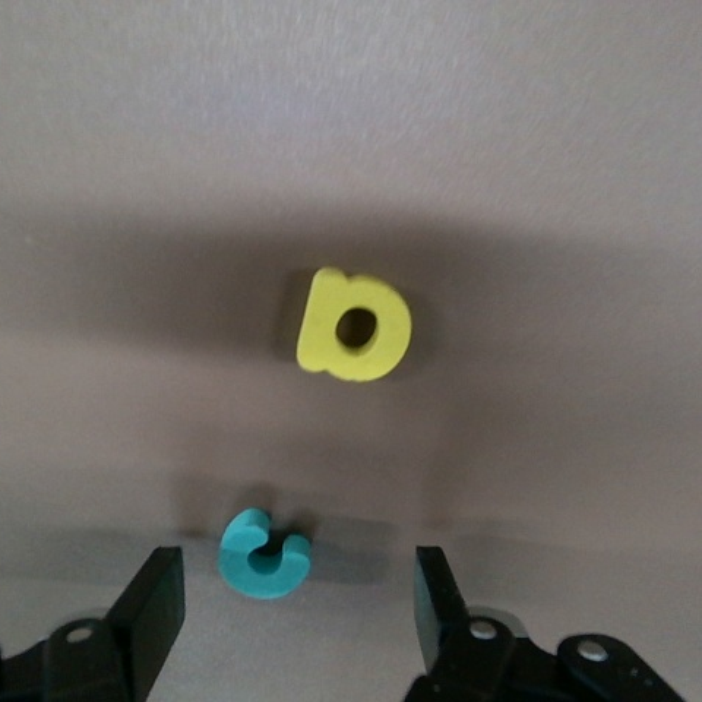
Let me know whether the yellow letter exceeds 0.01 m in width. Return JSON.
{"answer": true}
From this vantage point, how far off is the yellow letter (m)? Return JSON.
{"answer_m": 0.130}
